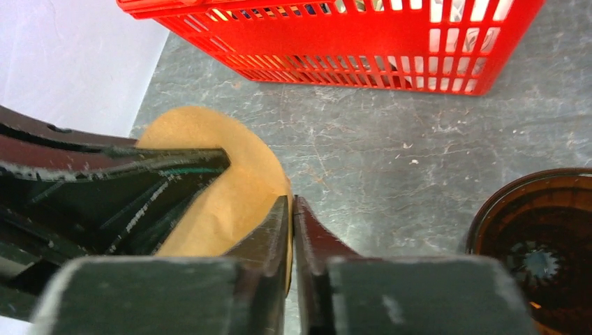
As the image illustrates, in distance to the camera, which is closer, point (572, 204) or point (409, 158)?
point (572, 204)

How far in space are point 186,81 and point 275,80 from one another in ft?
0.786

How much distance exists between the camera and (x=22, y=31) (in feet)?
1.749

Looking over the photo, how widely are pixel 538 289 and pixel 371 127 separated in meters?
0.275

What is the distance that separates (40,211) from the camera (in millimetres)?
111

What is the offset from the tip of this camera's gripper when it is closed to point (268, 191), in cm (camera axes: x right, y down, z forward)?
(-1.2, -0.5, 1.0)

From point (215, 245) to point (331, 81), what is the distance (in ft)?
1.127

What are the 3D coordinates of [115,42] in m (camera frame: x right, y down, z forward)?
(-0.401, -0.282, 0.667)

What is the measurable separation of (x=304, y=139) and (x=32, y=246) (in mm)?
394

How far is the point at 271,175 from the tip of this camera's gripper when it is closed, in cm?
1.7

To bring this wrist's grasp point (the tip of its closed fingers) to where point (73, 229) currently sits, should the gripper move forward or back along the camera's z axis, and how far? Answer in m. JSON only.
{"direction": "back", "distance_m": 0.025}

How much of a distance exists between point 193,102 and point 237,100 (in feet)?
0.369

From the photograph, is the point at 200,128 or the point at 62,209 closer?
the point at 62,209

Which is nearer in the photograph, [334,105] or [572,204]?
[572,204]

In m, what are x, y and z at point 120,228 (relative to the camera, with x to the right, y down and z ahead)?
(-0.083, 0.029, 0.142)

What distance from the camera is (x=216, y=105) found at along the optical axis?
0.581m

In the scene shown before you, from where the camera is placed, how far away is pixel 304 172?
463mm

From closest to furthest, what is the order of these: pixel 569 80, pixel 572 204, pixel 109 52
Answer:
pixel 572 204 → pixel 569 80 → pixel 109 52

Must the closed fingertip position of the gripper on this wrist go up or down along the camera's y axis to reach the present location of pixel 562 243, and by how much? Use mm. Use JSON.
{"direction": "down", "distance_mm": 34}

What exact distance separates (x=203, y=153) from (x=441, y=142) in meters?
0.333

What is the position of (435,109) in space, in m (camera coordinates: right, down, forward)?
(0.190, -0.079, 0.404)

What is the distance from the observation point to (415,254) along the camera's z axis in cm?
36.9

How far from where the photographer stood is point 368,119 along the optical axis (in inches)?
17.36

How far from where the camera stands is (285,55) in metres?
0.396

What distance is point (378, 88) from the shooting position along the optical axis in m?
0.428

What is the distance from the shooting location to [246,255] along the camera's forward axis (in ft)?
0.259

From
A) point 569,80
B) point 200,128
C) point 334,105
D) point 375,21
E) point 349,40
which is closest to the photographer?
point 200,128
